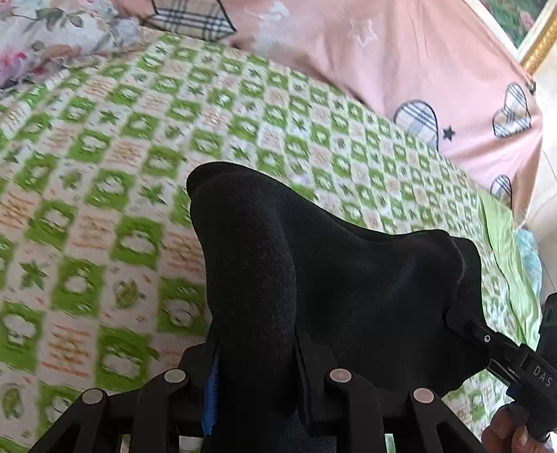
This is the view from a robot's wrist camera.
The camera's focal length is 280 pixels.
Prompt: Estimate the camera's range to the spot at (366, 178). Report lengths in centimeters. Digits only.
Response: 44.4

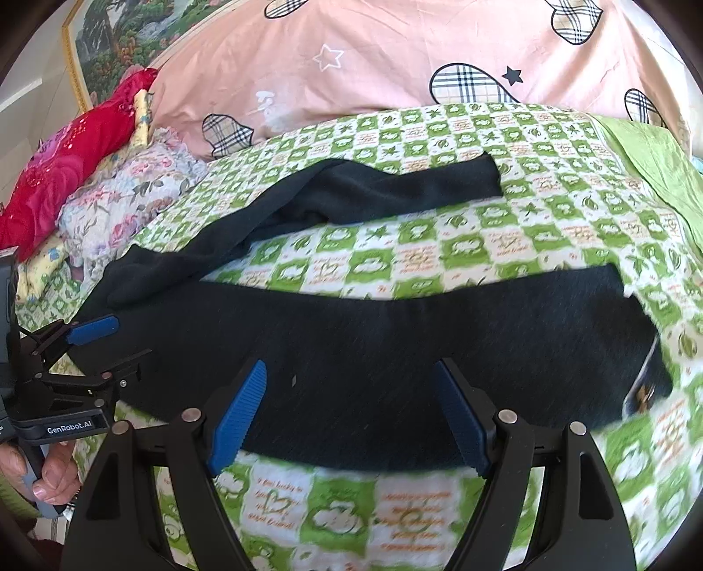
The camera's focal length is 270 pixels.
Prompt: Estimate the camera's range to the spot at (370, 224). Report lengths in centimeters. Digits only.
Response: 28.8

